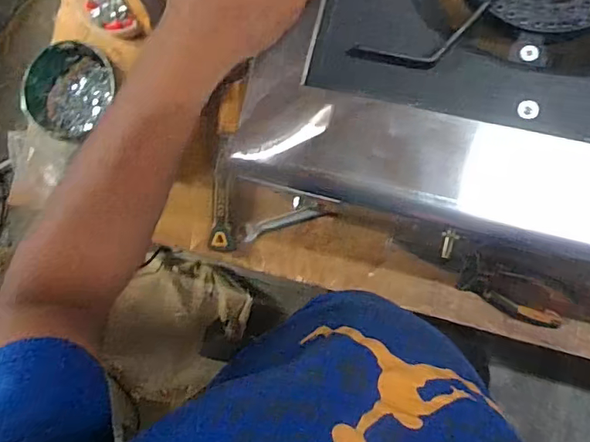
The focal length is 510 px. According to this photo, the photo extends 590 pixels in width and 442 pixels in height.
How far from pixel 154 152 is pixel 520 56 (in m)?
0.28

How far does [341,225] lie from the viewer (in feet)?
2.13

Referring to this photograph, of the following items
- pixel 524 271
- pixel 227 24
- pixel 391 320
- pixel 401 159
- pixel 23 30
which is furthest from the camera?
pixel 23 30

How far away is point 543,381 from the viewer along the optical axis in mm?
1320

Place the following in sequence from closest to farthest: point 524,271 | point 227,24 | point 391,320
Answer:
point 227,24
point 391,320
point 524,271

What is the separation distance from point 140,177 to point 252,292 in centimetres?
100.3

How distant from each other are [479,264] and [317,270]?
196mm

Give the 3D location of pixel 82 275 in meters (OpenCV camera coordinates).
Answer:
(-0.161, 0.041, 0.378)

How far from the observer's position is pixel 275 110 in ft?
1.18

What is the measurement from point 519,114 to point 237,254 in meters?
0.40

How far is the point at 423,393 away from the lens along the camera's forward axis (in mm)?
338

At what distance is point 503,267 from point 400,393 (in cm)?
32.7

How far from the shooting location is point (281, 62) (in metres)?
0.36

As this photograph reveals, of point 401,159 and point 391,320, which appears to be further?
point 391,320

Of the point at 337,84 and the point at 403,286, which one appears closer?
the point at 337,84

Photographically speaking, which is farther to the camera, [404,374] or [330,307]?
[330,307]

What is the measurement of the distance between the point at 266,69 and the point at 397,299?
37.2 cm

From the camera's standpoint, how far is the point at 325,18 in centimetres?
36.1

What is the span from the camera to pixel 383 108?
347mm

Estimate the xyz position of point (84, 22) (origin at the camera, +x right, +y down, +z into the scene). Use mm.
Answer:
(-290, -274, 691)

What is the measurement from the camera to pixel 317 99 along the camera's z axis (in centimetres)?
35.5

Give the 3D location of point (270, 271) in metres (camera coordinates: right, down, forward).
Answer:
(-0.031, 0.065, 0.651)

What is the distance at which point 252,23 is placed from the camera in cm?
31.2
